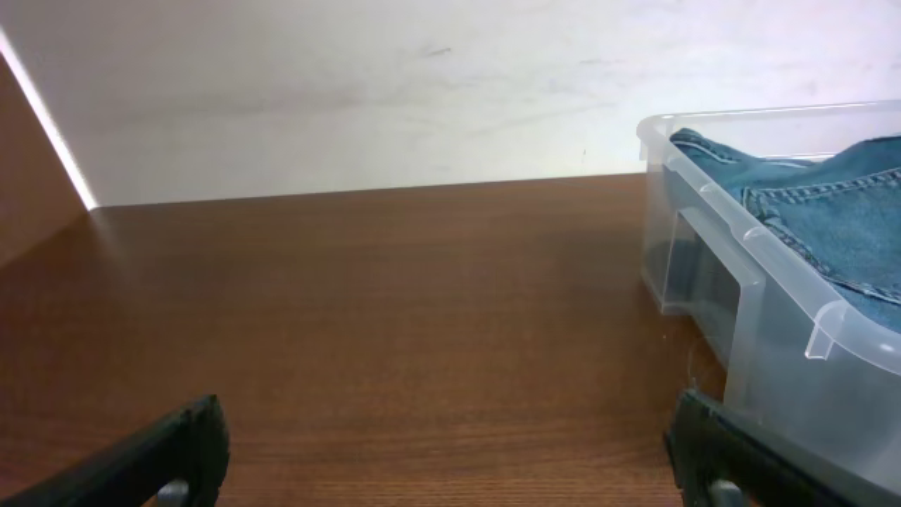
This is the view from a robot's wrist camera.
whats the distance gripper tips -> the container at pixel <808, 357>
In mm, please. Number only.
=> 169
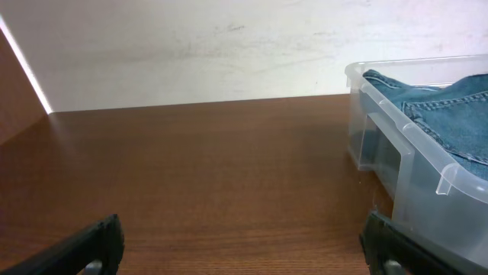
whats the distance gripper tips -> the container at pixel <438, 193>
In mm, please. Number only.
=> 166
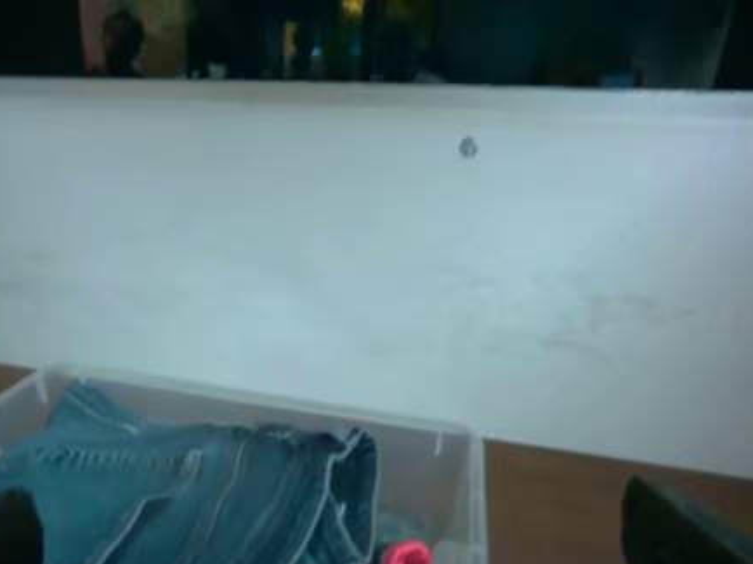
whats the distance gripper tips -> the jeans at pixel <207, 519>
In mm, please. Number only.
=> 304
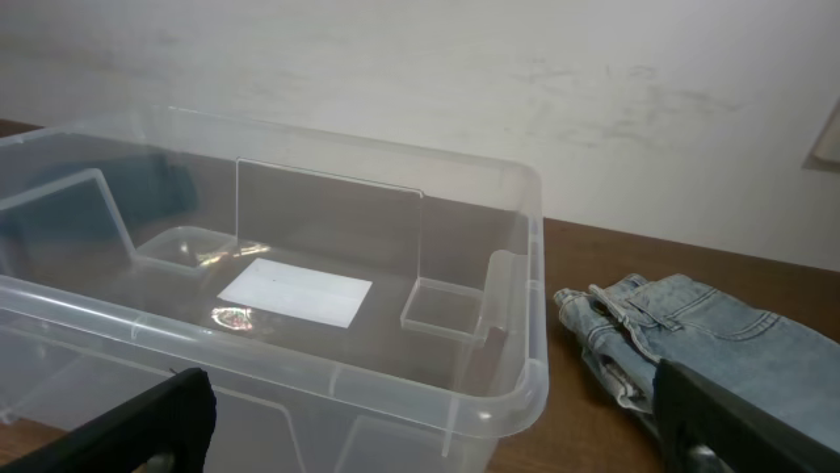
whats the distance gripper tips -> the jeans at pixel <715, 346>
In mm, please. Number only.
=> 347
